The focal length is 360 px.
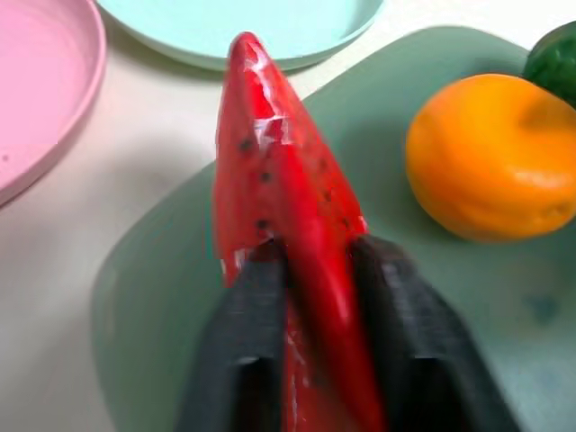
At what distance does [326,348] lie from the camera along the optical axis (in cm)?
7.9

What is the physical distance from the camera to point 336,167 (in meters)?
0.109

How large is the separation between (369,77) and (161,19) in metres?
0.131

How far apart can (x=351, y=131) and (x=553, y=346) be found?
13.7 cm

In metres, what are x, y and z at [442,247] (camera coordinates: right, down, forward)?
(0.072, 0.014, 0.166)

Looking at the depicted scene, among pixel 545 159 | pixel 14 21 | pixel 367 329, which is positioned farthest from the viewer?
pixel 14 21

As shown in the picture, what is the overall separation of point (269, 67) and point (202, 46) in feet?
0.439

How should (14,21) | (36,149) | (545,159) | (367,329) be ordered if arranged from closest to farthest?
(367,329) < (545,159) < (36,149) < (14,21)

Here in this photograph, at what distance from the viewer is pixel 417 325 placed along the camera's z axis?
6.1 centimetres

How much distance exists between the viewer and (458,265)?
16.3 cm

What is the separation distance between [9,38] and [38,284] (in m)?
0.150

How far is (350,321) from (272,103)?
57 millimetres

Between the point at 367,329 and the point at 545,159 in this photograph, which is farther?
the point at 545,159

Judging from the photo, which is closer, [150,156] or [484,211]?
[484,211]

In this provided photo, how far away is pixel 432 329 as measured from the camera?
0.061 m

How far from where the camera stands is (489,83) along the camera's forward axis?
0.142 metres

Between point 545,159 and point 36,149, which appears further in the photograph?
point 36,149

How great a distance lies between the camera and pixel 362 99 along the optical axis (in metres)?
0.207

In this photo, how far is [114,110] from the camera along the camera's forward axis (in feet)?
0.616

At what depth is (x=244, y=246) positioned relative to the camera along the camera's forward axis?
102mm

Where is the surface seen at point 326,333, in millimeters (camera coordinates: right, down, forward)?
(8, 26, 78)

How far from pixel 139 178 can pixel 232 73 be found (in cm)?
9.5

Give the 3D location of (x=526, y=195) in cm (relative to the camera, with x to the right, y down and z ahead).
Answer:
(8.7, -0.8, 12.9)
